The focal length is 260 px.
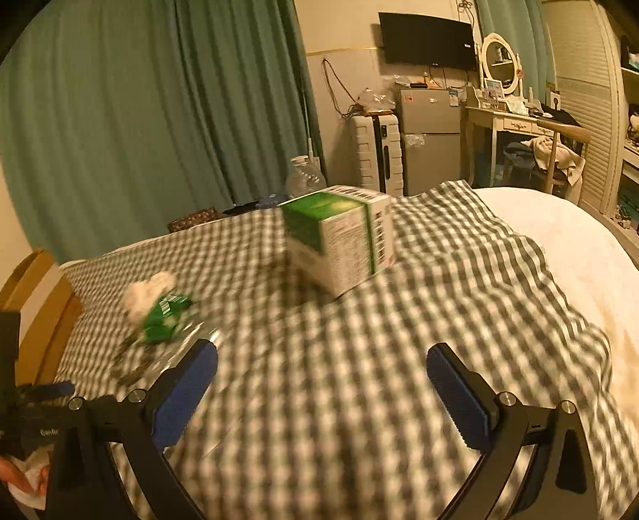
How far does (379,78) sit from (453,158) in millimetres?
750

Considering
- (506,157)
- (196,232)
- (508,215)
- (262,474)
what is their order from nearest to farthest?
(262,474), (508,215), (196,232), (506,157)

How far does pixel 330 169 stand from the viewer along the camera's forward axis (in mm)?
1833

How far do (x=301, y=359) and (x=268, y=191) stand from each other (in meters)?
1.948

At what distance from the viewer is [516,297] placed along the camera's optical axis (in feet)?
0.626

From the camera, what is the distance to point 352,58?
4.435ft

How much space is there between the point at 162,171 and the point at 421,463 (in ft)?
5.585

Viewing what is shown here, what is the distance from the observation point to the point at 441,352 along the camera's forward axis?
89mm

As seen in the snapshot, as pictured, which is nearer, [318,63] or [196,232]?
[196,232]

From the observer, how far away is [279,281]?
0.905ft

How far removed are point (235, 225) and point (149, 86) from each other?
1525mm

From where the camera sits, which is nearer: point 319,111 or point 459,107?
point 459,107

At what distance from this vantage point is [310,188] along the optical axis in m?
1.431

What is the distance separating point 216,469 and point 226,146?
2044 millimetres

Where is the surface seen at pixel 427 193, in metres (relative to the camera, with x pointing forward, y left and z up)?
(0.382, -0.176, 0.110)

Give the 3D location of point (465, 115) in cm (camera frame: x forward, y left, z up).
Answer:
(135.7, -101.0, 101.4)

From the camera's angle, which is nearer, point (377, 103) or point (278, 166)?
point (377, 103)

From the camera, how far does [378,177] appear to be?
148.3 centimetres

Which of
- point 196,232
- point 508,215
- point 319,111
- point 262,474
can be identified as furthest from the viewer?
point 319,111

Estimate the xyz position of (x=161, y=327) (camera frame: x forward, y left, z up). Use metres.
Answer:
(0.237, 0.175, -0.073)

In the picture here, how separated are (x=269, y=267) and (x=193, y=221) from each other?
1.481 meters

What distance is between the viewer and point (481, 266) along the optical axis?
0.227m

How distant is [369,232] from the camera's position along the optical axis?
0.730 feet
